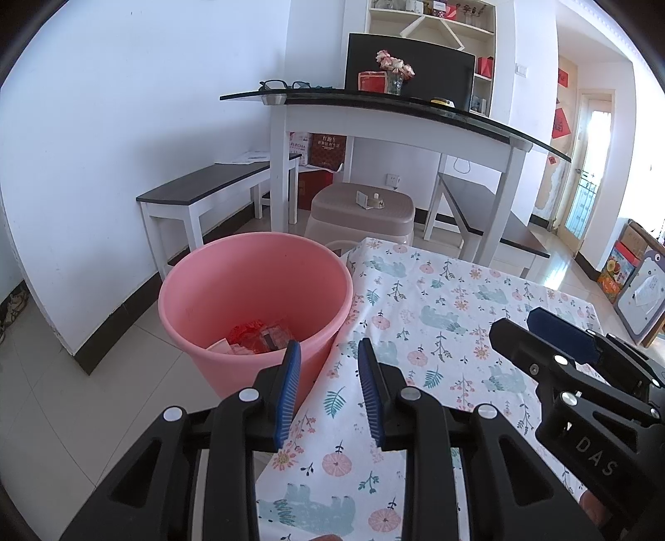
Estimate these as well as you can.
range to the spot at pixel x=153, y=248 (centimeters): 85
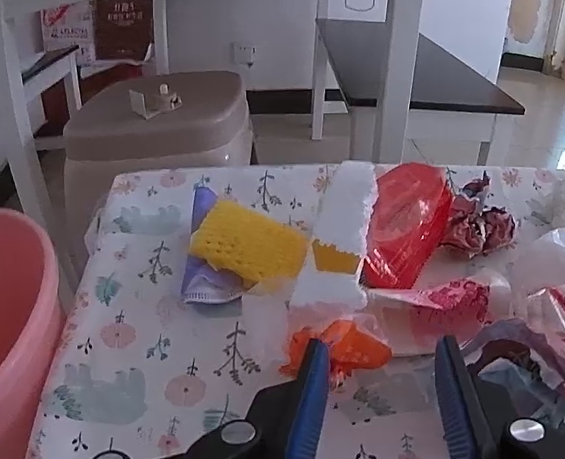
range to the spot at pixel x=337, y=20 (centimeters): 132
